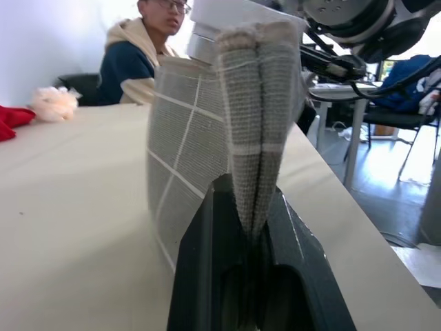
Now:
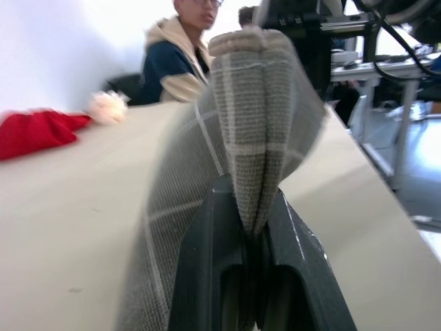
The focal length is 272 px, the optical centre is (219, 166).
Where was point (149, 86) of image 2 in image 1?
[108, 87]
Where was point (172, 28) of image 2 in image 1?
[135, 30]
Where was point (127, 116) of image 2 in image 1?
[77, 114]
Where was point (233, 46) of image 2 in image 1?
moved
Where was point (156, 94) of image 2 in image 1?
[114, 96]
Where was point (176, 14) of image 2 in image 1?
[140, 15]
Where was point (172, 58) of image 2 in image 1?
[134, 60]
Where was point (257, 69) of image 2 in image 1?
moved
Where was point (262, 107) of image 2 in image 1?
moved
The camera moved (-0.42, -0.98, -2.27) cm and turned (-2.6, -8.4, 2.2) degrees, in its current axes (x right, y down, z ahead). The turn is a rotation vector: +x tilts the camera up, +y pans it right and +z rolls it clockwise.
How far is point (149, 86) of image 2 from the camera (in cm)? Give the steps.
Same point in image 1: (108, 87)
Lens distortion: small
With the camera's turn undone = (108, 87) rotated by (2.6, 8.4, -2.2) degrees = (148, 81)
Disparity in y = 81 - 86 = -5 px, too small to triangulate
Depth by eye ~ 97.5 cm
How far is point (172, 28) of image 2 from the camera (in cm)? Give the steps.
Same point in image 1: (135, 30)
Lens distortion: small
With the camera's turn undone = (135, 30) rotated by (2.6, 8.4, -2.2) degrees = (170, 22)
Disparity in y = 22 - 28 = -6 px, too small to triangulate
Depth by eye ~ 95.3 cm
